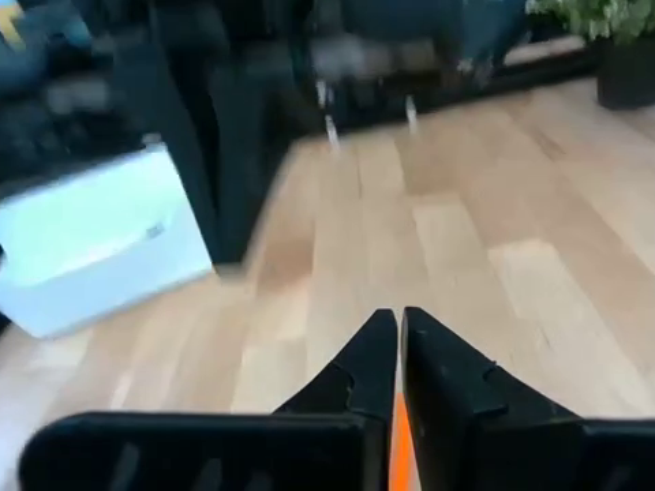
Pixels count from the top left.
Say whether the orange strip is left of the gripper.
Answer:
No
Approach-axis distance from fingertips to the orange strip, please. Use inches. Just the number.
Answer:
3.0
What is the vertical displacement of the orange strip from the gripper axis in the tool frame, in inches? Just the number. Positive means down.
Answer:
4.9
